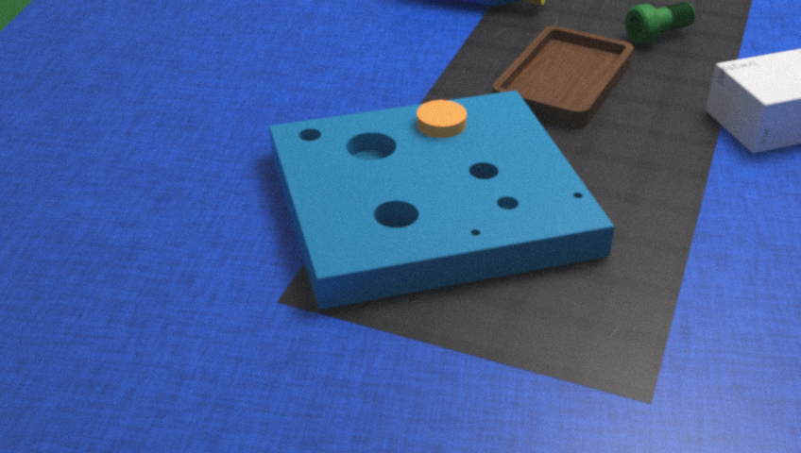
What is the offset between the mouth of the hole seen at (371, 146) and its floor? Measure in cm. 1.4
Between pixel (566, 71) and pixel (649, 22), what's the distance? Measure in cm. 8.5
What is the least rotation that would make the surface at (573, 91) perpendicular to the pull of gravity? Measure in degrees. 0
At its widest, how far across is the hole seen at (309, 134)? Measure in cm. 1.5
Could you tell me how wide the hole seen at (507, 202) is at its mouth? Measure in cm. 1.3
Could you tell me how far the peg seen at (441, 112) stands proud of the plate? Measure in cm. 0.9
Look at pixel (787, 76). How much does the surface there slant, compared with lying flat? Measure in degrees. 0
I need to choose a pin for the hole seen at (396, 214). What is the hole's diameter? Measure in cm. 2.7
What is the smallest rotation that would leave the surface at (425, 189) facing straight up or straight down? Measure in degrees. 0
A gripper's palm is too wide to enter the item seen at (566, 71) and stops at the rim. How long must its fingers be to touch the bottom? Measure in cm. 0.9
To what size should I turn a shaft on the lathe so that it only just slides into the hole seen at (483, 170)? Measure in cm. 1.9
